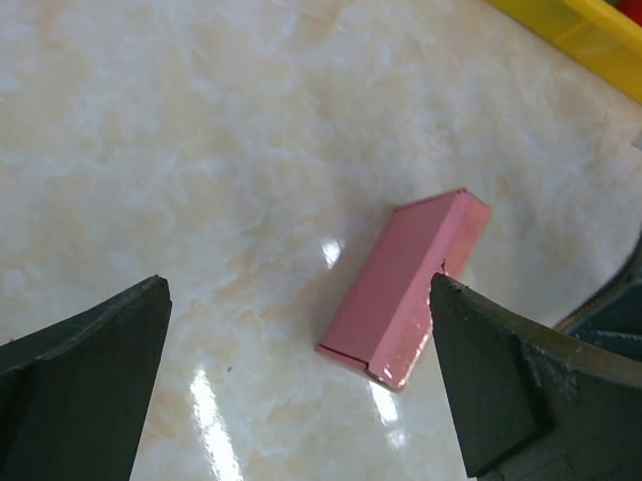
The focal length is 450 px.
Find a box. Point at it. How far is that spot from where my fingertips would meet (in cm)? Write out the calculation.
Where the fingertips would meet: at (297, 287), depth ≈ 14.9 cm
Box: at (378, 334), depth ≈ 25.4 cm
Forward = object depth − fingertip depth = 25.4 − 14.9 = 10.5 cm
Right of the fingertips ≈ 4.7 cm
Down from the fingertips ≈ 4.1 cm
Straight-line distance = √(forward² + right² + down²) = √(10.5² + 4.7² + 4.1²) = 12.2 cm
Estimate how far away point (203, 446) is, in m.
0.292
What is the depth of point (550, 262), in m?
0.385
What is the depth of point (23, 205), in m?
0.281
